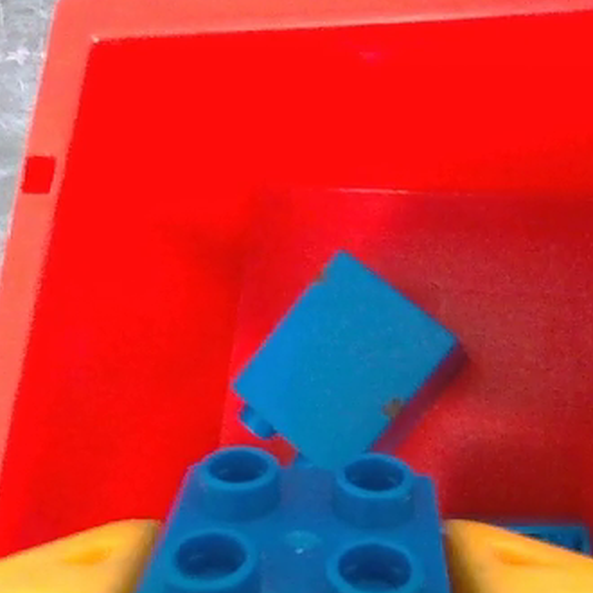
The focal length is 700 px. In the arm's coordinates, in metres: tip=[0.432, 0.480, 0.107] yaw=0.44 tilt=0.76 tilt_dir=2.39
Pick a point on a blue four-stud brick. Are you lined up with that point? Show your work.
Blue four-stud brick: at (299, 557)
Where the gripper would land if lowered vertically: (304, 555)
Offset right in the picture ≈ 0.005 m
Offset up in the picture ≈ 0.002 m
Picture right, in the arm's axes = (cos(yaw), sin(yaw)) = (cos(0.44), sin(0.44)) = (0.905, 0.426)
Picture up, in the arm's axes = (-sin(yaw), cos(yaw)) = (-0.426, 0.905)
Move = offset right × picture right + offset up × picture up = 0.005 × (0.905, 0.426) + 0.002 × (-0.426, 0.905) = (0.004, 0.004) m
Target = tip + move = (0.432, 0.480) + (0.004, 0.004) = (0.436, 0.484) m
Distance to move = √(0.004² + 0.004²) = 0.006 m
Lined up (within 0.02 m)? 0.006 < 0.02, so yes
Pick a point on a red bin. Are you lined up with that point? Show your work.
Red bin: at (151, 99)
Where the gripper would land if lowered vertically: (304, 555)
Offset right in the picture ≈ -0.034 m
Offset up in the picture ≈ 0.079 m
Picture right, in the arm's axes = (cos(yaw), sin(yaw)) = (cos(0.44), sin(0.44)) = (0.905, 0.426)
Picture up, in the arm's axes = (-sin(yaw), cos(yaw)) = (-0.426, 0.905)
Move = offset right × picture right + offset up × picture up = -0.034 × (0.905, 0.426) + 0.079 × (-0.426, 0.905) = (-0.064, 0.057) m
Target = tip + move = (0.432, 0.480) + (-0.064, 0.057) = (0.368, 0.537) m
Distance to move = √((-0.064)² + 0.057²) = 0.086 m
Lined up (within 0.02 m)? 0.086 ≥ 0.02, so no
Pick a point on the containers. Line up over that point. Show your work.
Containers: at (35, 315)
Where the gripper would land if lowered vertically: (304, 555)
Offset right in the picture ≈ -0.048 m
Offset up in the picture ≈ 0.037 m
Picture right, in the arm's axes = (cos(yaw), sin(yaw)) = (cos(0.44), sin(0.44)) = (0.905, 0.426)
Picture up, in the arm's axes = (-sin(yaw), cos(yaw)) = (-0.426, 0.905)
Move = offset right × picture right + offset up × picture up = -0.048 × (0.905, 0.426) + 0.037 × (-0.426, 0.905) = (-0.059, 0.013) m
Target = tip + move = (0.432, 0.480) + (-0.059, 0.013) = (0.373, 0.493) m
Distance to move = √((-0.059)² + 0.013²) = 0.060 m
Lined up before moving (within 0.02 m)? 0.060 ≥ 0.02, so no
